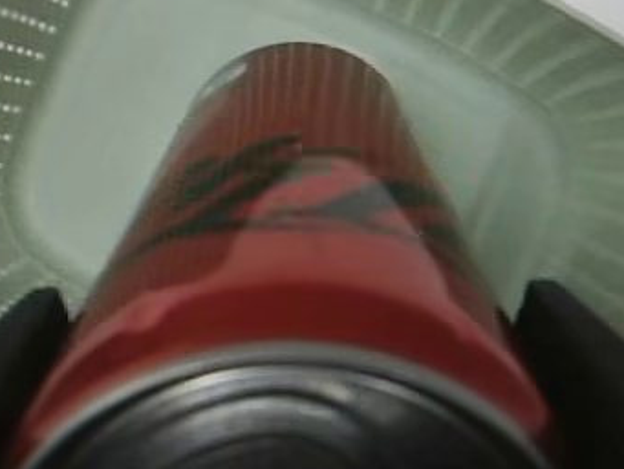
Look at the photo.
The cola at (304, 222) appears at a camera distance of 10.0cm.
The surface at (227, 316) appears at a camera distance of 8.3cm.
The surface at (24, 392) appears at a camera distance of 9.8cm.
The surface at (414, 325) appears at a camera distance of 8.5cm.
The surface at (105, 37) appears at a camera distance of 30.0cm.
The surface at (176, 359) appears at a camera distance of 7.9cm.
